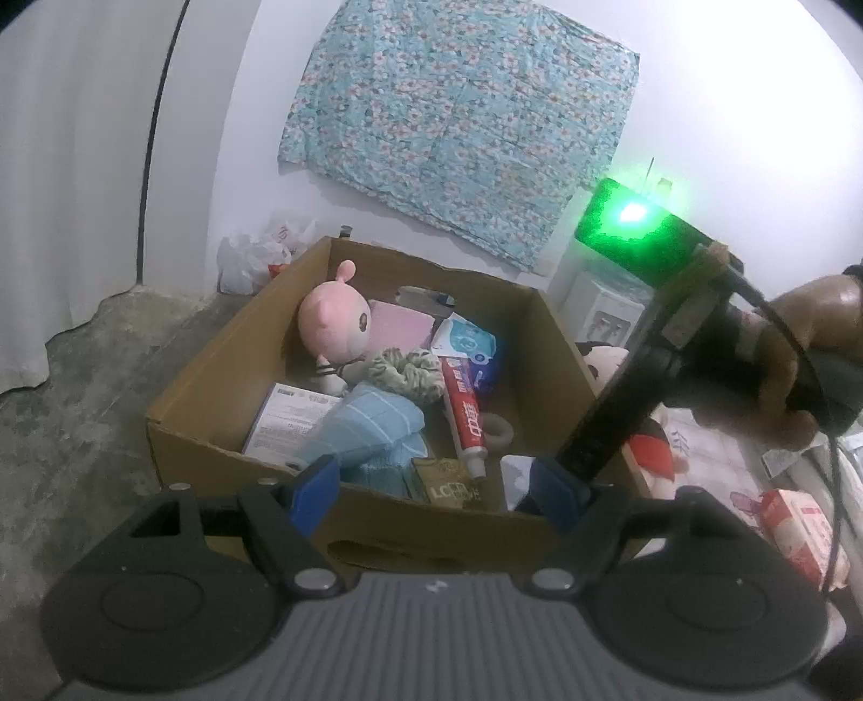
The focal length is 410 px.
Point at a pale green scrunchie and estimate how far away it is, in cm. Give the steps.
Position in the image: (408, 372)
Opposite edges: (376, 357), (444, 387)
Size in the image = √((444 − 376)² + (387 − 357)²) = 74 px
True size ≈ 7.4 cm
Depth = focal length × true size ÷ size in the image = 410 × 7.4 ÷ 74 = 41.0 cm
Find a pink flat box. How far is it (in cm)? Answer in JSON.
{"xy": [402, 327], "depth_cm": 49.1}
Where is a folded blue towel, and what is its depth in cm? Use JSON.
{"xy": [372, 426], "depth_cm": 30.6}
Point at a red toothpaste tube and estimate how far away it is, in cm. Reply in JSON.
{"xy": [464, 421], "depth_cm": 37.7}
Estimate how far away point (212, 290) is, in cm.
128.7
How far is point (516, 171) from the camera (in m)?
1.567
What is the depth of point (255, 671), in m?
0.037
